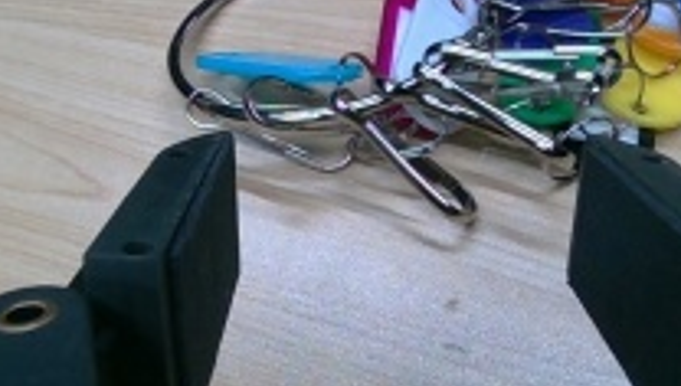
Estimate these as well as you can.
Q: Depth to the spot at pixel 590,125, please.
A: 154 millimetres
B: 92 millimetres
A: A
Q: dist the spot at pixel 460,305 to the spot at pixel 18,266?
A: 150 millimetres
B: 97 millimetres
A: B
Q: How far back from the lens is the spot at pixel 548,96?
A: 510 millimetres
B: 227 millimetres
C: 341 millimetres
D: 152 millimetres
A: D
